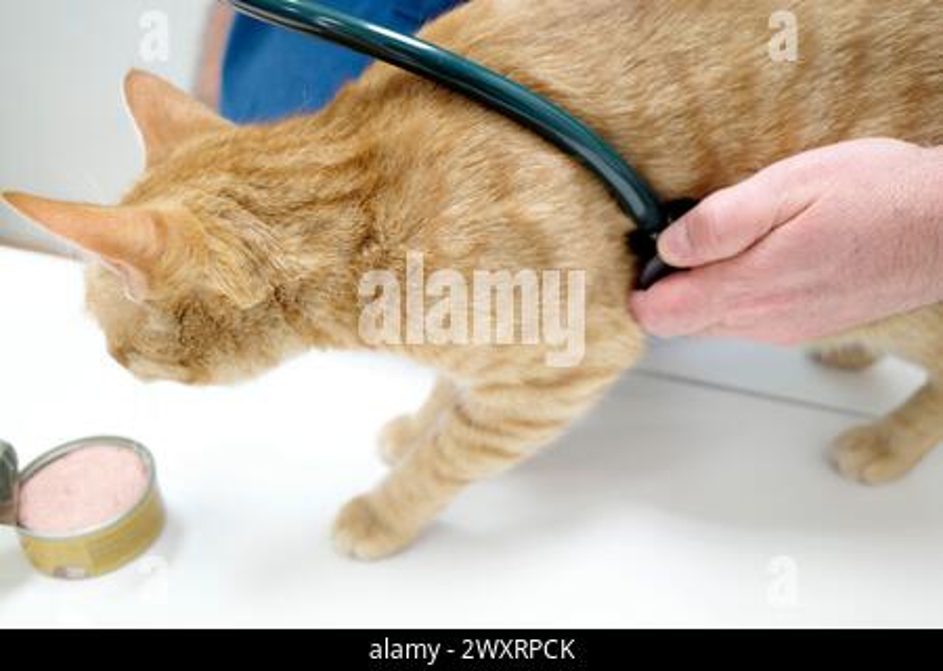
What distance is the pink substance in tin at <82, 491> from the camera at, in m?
0.679

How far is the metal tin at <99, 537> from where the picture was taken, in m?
0.657

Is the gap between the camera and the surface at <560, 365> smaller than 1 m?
yep

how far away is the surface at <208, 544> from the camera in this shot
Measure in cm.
69.2

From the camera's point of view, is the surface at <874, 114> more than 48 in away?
nope

